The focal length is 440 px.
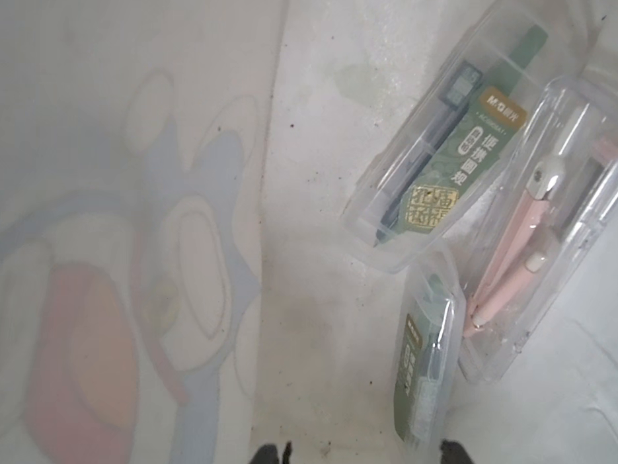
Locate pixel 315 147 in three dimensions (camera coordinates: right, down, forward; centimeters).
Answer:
(0.4, -3.7, 20.9)

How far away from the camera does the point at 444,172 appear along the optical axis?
193 mm

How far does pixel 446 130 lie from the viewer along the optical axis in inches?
7.25

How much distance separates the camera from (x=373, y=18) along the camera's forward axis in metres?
0.177

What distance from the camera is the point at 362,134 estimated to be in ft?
0.660

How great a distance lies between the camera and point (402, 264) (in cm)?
22.8

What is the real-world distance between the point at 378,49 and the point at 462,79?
0.122 ft

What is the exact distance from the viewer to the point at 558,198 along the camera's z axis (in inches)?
7.07

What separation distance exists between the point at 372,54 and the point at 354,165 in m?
0.049

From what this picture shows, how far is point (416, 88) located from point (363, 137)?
3.2 cm

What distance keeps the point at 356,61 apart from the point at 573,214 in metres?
0.112

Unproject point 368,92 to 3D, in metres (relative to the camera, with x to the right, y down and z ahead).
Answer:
(0.027, -0.058, 0.192)

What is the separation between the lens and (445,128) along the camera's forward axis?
0.184 m

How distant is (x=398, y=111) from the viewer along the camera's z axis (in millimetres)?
191

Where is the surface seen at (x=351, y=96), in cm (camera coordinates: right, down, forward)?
(2.0, -5.7, 19.4)

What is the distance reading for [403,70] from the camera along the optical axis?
0.183 metres

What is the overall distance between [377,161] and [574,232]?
0.092 metres
